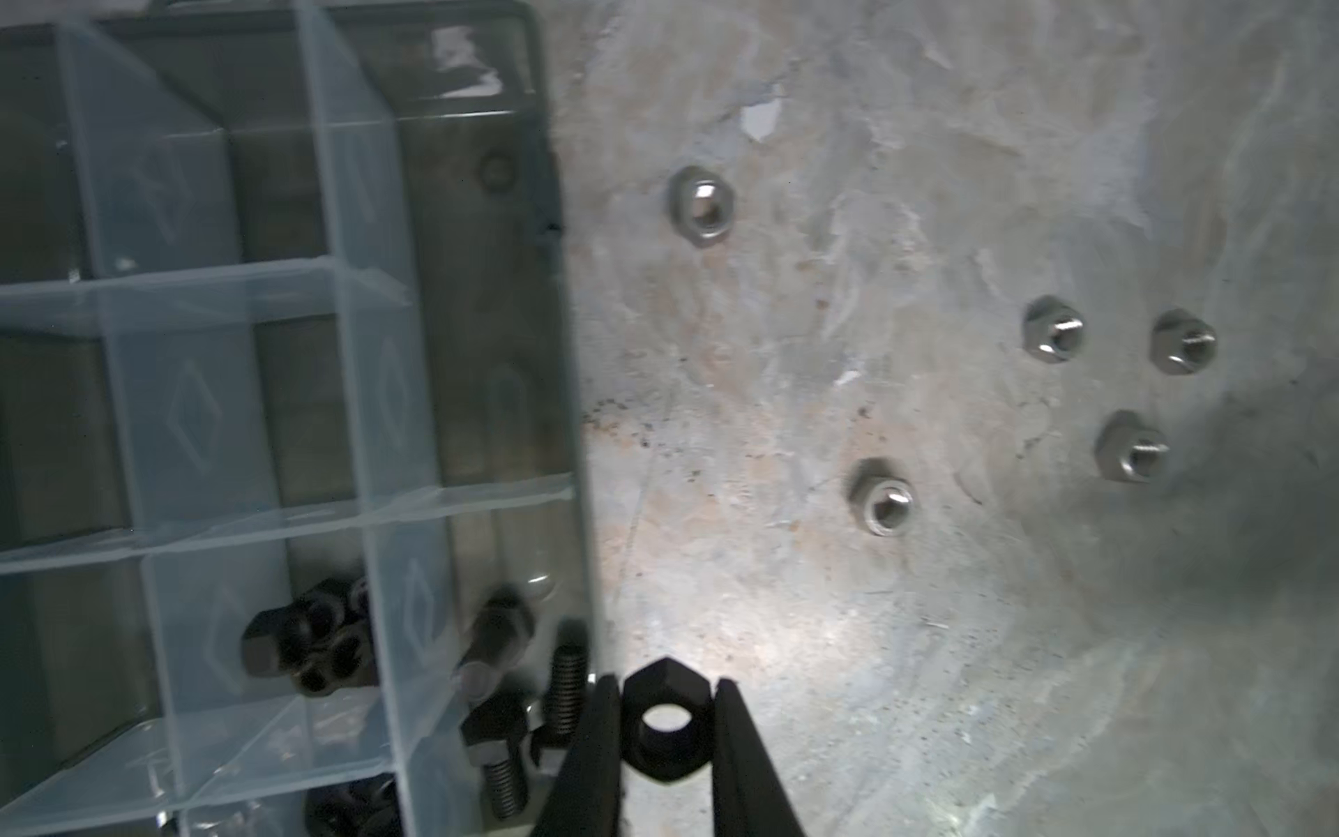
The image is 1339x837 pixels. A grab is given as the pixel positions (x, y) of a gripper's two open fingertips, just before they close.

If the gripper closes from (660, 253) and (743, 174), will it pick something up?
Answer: No

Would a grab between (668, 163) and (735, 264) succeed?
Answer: Yes

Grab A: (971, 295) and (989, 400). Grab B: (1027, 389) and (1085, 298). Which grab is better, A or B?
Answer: B

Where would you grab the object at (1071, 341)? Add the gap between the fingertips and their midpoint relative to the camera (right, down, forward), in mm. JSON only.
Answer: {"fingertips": [[1043, 282], [1056, 389]], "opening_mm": 45, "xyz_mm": [179, -40, 216]}

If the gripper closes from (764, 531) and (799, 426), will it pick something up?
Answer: No

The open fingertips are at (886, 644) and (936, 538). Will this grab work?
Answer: No

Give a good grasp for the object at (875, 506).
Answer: [[863, 557], [895, 453]]

